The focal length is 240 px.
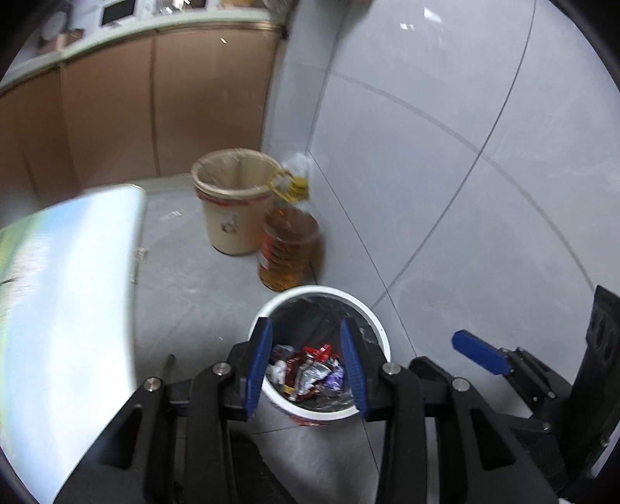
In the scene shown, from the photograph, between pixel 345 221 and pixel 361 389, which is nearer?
pixel 361 389

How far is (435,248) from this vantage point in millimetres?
318

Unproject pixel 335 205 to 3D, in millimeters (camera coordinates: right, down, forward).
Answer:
(77, -151, 632)

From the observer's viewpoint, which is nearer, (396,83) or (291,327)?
(396,83)

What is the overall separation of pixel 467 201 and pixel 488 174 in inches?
1.97

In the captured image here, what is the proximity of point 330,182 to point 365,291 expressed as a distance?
32.6cm

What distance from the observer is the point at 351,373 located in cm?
8.9

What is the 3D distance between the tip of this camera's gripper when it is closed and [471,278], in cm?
24.9

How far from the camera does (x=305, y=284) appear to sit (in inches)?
31.20

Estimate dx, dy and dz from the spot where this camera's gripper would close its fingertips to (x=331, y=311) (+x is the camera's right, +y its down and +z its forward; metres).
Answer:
(0.052, 0.070, 0.350)

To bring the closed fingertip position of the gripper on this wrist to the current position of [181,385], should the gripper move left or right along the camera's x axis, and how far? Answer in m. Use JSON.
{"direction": "left", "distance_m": 0.046}

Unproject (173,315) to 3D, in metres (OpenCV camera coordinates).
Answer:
(-0.393, 0.159, 0.607)

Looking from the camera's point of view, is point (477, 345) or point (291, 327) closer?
point (477, 345)

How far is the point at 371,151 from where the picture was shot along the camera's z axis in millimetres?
447

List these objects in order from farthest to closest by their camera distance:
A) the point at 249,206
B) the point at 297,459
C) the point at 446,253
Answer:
the point at 249,206 > the point at 297,459 > the point at 446,253

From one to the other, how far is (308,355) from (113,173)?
42.73 inches

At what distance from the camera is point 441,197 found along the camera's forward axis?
0.294 meters

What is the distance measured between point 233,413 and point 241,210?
614 mm

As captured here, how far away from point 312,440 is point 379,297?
39.7 centimetres

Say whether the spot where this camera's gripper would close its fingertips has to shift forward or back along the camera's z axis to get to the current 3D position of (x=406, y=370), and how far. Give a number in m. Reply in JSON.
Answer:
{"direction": "back", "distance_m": 0.056}

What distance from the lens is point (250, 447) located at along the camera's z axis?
0.343 m

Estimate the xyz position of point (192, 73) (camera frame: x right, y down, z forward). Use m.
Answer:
(-0.411, -0.671, 0.576)

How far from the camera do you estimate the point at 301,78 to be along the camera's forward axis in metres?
0.579

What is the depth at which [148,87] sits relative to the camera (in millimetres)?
549

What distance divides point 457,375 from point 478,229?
20.8cm

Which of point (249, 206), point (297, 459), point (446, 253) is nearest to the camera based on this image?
point (446, 253)

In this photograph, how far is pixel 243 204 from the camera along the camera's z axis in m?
0.609
